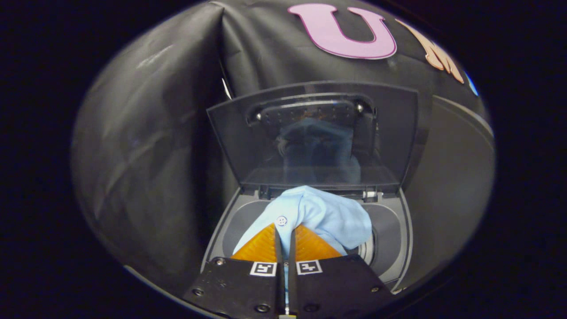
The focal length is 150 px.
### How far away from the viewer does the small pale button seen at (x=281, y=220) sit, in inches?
5.0

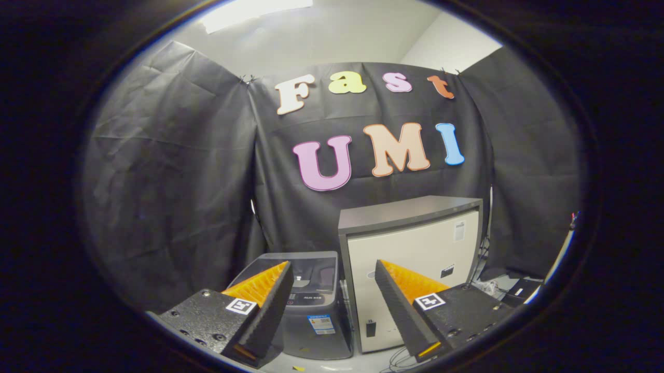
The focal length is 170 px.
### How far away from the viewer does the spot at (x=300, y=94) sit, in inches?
27.7

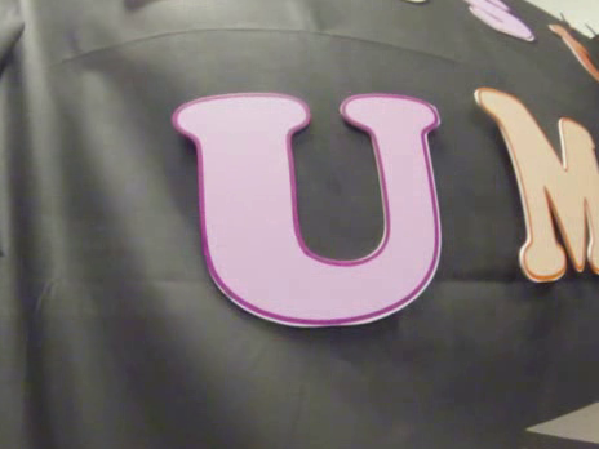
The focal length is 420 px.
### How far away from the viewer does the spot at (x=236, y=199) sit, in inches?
14.0

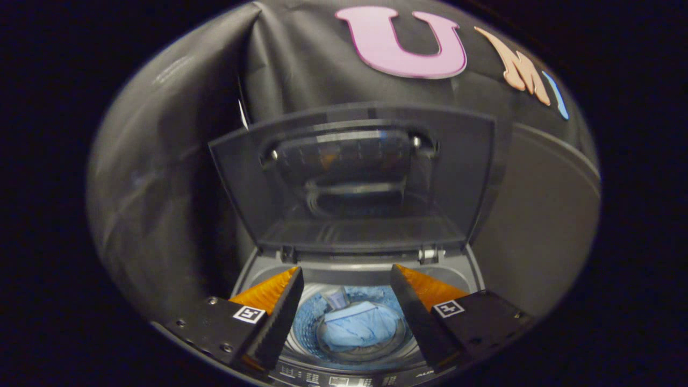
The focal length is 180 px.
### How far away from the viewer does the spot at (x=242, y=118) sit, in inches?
13.3

